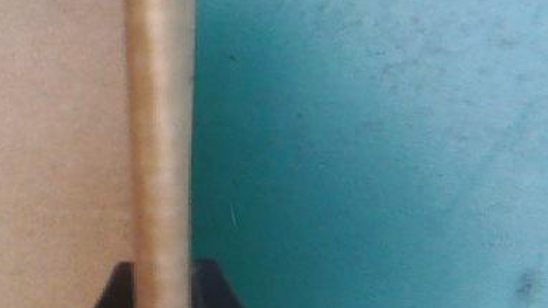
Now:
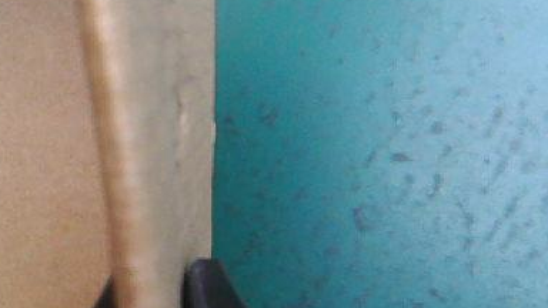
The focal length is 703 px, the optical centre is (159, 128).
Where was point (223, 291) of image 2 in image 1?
on the gripper
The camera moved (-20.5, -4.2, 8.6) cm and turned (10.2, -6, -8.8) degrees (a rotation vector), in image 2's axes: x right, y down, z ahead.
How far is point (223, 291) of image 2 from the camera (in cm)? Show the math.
Match in image 1: it moves with the camera, so can't triangulate
Estimated depth ≈ 10.5 cm
